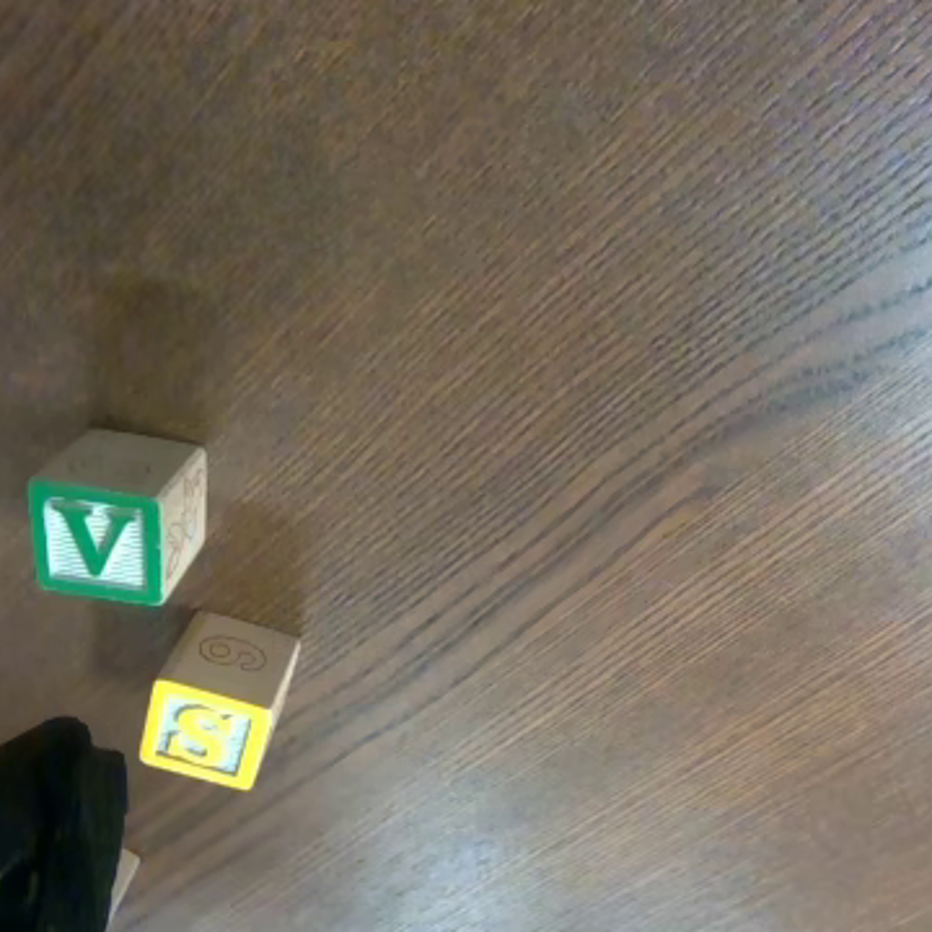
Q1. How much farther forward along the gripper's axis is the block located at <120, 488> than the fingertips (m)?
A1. roughly 0.098 m

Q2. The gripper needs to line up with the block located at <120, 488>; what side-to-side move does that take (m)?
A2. 0.090 m left

